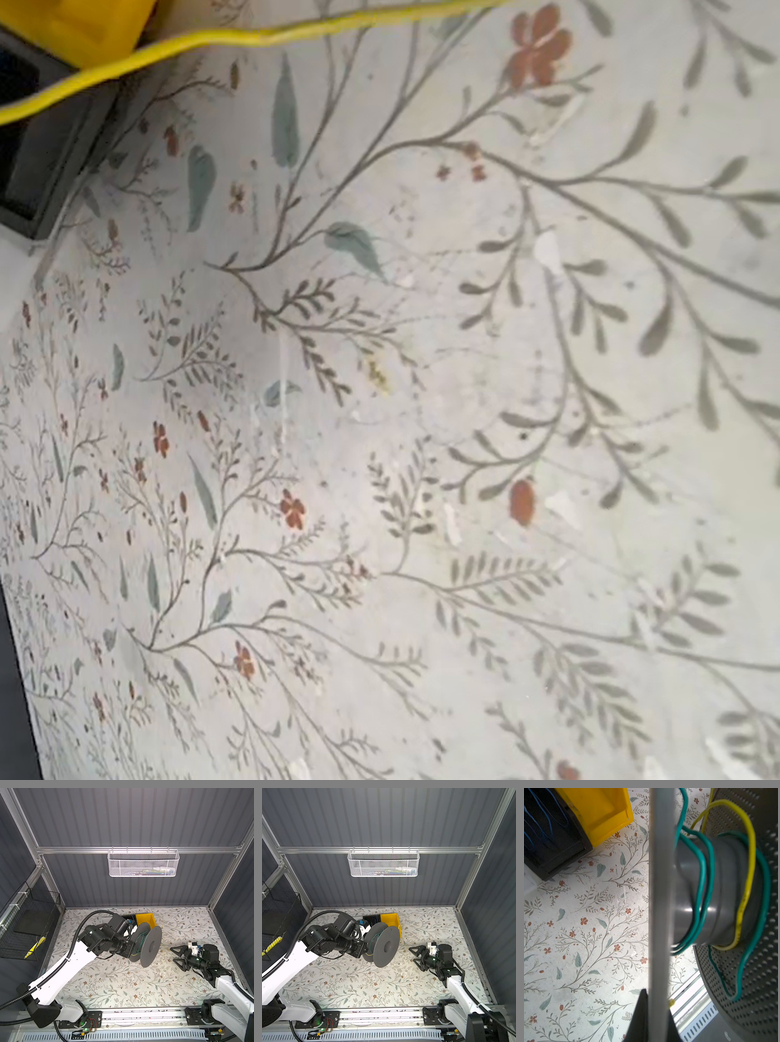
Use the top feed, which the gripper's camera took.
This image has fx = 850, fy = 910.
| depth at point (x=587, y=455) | 0.20 m |
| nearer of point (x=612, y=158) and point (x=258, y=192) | point (x=612, y=158) |
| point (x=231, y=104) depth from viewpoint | 0.28 m |
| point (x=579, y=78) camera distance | 0.18 m |
